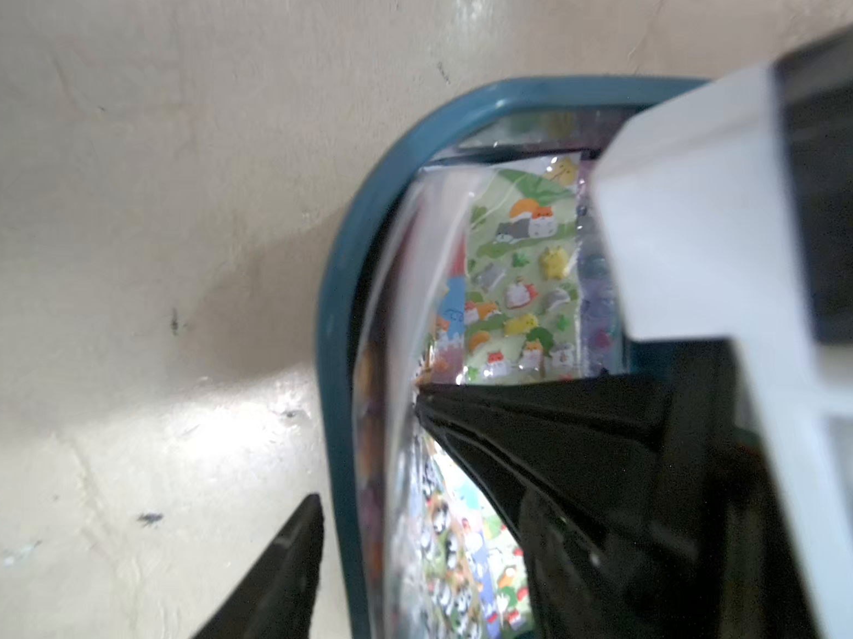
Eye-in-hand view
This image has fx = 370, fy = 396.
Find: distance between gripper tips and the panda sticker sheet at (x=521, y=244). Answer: 3.8 in
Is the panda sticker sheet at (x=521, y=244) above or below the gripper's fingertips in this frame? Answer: above
